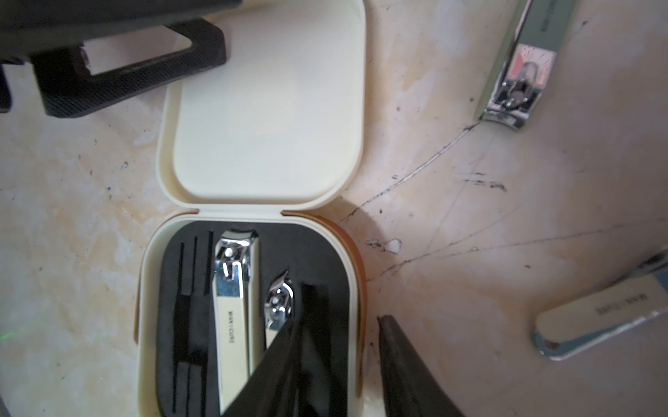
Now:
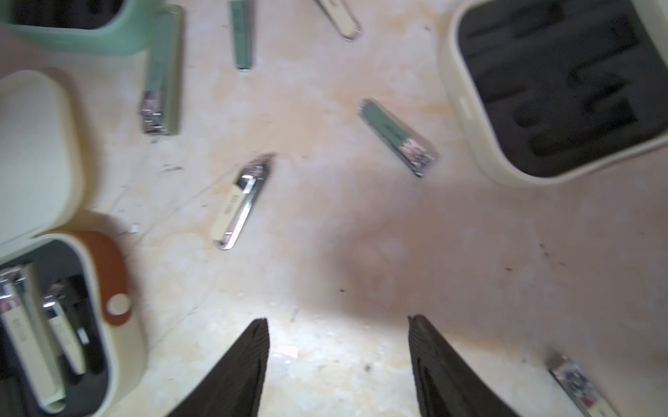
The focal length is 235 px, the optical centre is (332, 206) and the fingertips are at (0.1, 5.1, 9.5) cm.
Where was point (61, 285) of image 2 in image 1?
[291, 290]
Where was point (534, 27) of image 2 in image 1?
out of view
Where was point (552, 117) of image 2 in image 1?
out of view
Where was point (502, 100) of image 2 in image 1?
out of view
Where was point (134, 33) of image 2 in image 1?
out of view
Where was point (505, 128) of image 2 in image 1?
out of view
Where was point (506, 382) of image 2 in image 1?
out of view
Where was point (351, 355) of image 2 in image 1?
out of view
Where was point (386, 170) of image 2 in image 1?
out of view
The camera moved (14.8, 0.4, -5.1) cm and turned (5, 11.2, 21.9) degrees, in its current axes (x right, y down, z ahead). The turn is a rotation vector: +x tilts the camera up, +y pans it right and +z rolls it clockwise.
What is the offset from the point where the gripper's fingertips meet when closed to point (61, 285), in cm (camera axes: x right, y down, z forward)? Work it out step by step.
Same point in image 1: (291, 290)
Lens distortion: small
With the camera's turn undone = (291, 290) rotated by (-5, -11.2, -21.9) degrees = (282, 337)
Parallax in x = 282 - 61 = 221 px
Pixels from centre = 282 - 332 = -50 px
Depth = (focal length · move right - pixels from centre · move ahead) / parallax = (235 · 14.8 - (-50) · (-5.1)) / 221 = (3478 - 255) / 221 = 3223 / 221 = 14.6 cm
Right of the camera ≈ -16.9 cm
Down from the camera ≈ 4.6 cm
From the fingertips = (right, down, depth) - fingertips = (-16.9, 4.6, 14.6) - (0.1, 5.1, 9.5) = (-17.0, -0.5, 5.1) cm
Between the fingers? no
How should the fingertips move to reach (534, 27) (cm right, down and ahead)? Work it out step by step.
Same point in image 1: out of view, so can't triangulate
Estimated depth ≈ 13.3 cm
Right of the camera ≈ 11.5 cm
Down from the camera ≈ -9.5 cm
From the fingertips = (right, down, depth) - fingertips = (11.5, -9.5, 13.3) - (0.1, 5.1, 9.5) = (11.4, -14.6, 3.8) cm
Between the fingers? no
